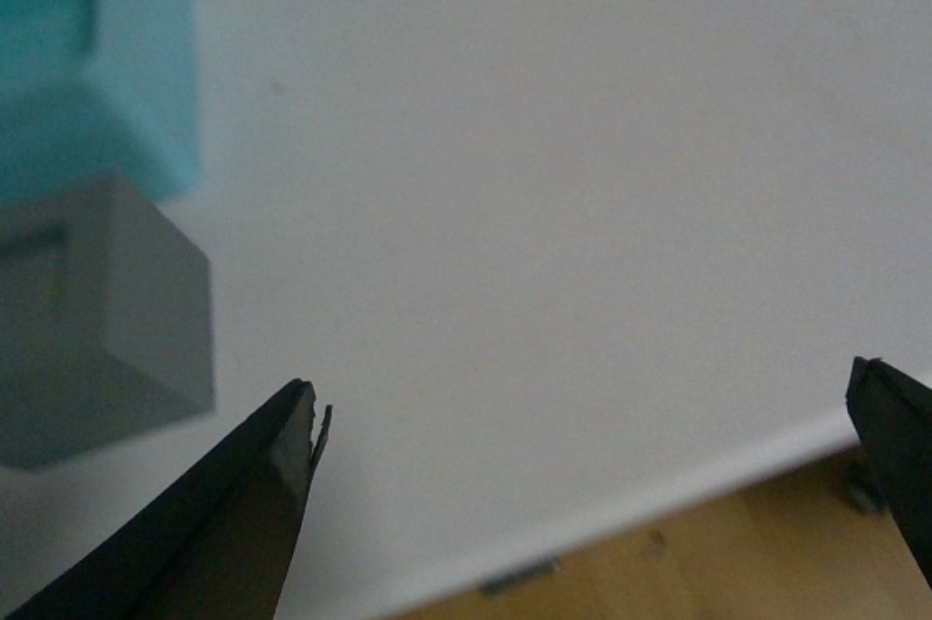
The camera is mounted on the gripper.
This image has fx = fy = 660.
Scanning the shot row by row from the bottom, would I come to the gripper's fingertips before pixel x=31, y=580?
No.

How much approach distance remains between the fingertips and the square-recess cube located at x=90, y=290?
The square-recess cube located at x=90, y=290 is 13.4 cm ahead.

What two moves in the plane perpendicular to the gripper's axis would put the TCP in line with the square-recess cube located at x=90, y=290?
Go 16.9 cm left and 7.7 cm down.

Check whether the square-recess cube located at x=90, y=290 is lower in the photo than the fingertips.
No.

